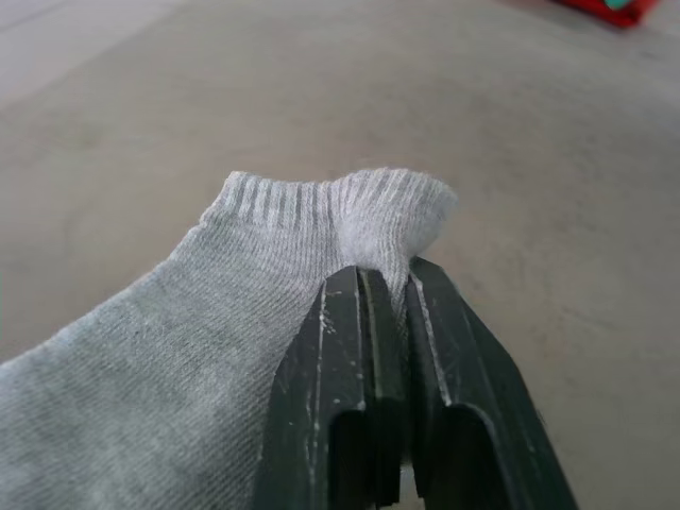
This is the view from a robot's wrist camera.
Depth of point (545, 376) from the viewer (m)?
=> Roughly 0.113 m.
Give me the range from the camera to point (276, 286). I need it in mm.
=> Looks like 101 mm.
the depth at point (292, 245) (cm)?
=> About 10.9 cm from the camera.
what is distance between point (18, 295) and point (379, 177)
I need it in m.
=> Somewhere around 0.090 m.
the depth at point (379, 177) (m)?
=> It's about 0.104 m away.
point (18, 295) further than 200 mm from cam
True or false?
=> False
